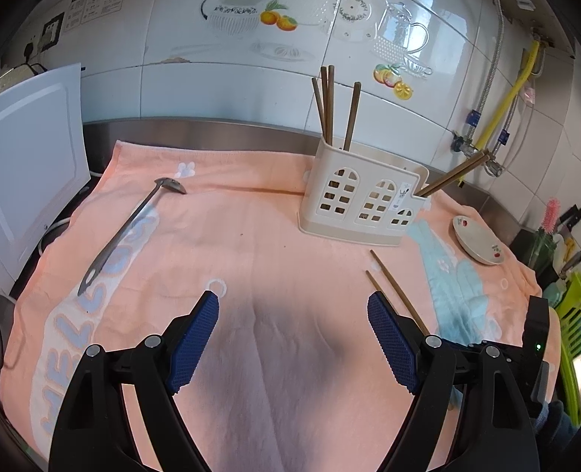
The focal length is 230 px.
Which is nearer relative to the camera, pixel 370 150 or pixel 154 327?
pixel 154 327

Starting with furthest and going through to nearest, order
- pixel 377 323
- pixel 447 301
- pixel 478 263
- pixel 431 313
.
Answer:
pixel 478 263 → pixel 447 301 → pixel 431 313 → pixel 377 323

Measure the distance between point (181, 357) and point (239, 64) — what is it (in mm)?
416

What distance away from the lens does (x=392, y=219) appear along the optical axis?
13.45 inches

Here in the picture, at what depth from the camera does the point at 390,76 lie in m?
0.34

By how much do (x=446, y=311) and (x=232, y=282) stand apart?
322mm

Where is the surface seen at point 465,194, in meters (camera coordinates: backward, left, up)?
(-0.516, -0.505, 0.118)

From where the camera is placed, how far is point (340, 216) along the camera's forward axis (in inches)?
13.22

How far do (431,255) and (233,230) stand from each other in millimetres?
370

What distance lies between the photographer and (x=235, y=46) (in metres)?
0.28

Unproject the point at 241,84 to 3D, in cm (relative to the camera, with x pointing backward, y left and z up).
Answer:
(-33.4, 8.8, 26.4)

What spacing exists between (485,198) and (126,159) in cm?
97.0

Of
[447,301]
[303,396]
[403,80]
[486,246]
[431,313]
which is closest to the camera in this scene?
[303,396]

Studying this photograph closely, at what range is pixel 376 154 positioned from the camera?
329mm

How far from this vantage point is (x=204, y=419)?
140 mm

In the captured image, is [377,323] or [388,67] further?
[388,67]

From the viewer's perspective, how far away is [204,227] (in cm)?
31.2

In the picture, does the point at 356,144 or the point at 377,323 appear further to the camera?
the point at 356,144

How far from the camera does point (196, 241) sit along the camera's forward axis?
0.29 meters

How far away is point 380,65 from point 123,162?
525 millimetres

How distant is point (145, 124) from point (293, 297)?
39.8cm

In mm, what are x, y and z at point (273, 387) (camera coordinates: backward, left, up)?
(-179, 16, -140)

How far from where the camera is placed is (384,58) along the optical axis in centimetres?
30.9
